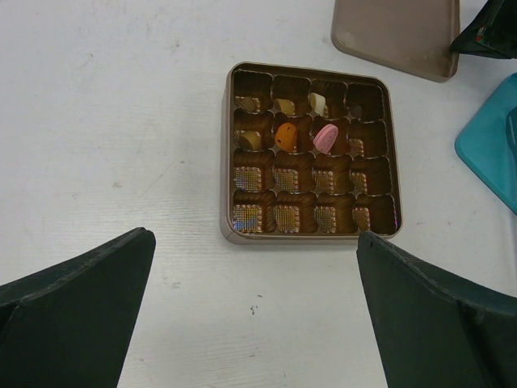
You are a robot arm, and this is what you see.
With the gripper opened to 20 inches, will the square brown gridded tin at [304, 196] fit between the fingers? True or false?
True.
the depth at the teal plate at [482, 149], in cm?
About 47.2 centimetres.
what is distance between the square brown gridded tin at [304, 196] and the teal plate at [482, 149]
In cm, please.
About 27.8 centimetres.
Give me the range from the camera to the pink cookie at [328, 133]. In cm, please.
About 37.9 centimetres.
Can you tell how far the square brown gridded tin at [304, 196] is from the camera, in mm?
About 379 millimetres.
